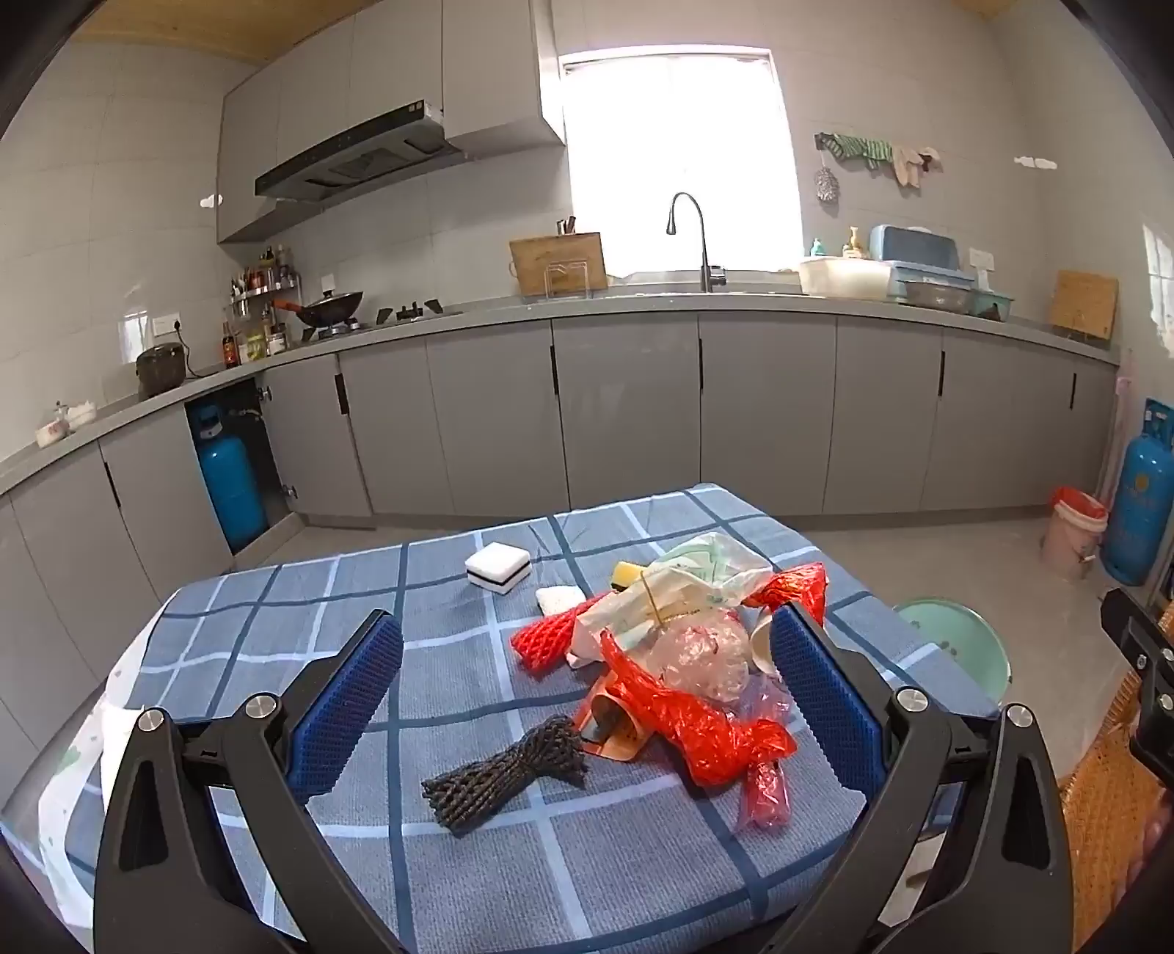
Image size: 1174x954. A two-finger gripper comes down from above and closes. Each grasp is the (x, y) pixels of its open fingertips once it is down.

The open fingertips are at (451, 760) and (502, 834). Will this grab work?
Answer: Yes

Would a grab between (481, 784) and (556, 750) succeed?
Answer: No

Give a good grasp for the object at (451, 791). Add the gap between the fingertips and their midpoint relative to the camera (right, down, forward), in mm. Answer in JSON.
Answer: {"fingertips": [[486, 749], [537, 801]], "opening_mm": 61, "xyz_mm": [-50, 204, 265]}

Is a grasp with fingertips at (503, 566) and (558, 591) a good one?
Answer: No

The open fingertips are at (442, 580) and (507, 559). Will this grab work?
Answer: No

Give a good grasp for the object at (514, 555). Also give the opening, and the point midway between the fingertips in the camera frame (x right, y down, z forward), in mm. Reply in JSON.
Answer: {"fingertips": [[468, 587], [535, 565]], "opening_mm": 82, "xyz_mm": [-90, 107, 502]}

